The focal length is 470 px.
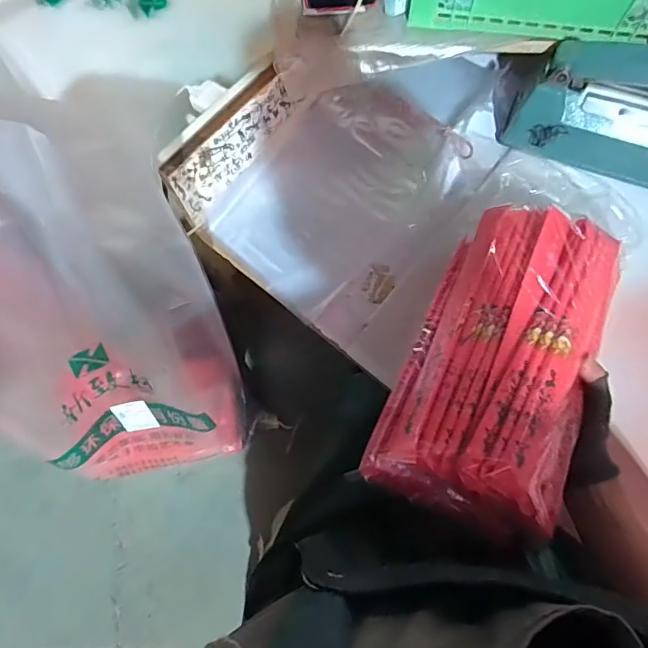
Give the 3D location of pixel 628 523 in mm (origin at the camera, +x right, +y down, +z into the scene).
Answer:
(273, 179, 423)

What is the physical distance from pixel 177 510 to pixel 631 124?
97.1 centimetres

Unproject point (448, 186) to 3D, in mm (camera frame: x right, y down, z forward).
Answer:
(155, -171, 585)

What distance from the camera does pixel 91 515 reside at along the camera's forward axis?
96.2 centimetres

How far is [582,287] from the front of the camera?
0.419 m

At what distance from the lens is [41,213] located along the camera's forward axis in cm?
44.7

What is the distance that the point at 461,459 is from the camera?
352 mm

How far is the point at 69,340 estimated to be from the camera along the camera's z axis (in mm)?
583

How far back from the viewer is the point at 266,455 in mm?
986

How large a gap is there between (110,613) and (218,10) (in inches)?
44.50

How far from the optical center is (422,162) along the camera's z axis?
23.21 inches

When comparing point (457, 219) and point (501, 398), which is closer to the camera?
point (501, 398)

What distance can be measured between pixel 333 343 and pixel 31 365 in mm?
376

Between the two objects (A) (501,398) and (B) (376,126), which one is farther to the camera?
(B) (376,126)

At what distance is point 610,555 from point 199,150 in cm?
56.6

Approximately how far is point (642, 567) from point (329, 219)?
46.9 centimetres

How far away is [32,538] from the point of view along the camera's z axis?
97.9cm

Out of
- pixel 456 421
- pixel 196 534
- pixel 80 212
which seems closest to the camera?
pixel 456 421

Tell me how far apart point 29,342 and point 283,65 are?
1.437 ft

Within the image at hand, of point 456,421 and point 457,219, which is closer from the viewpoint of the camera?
point 456,421

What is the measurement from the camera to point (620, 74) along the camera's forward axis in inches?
22.04

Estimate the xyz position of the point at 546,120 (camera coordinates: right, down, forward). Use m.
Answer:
(0.256, -0.235, 0.543)

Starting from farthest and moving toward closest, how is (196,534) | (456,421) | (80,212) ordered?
(196,534) → (80,212) → (456,421)
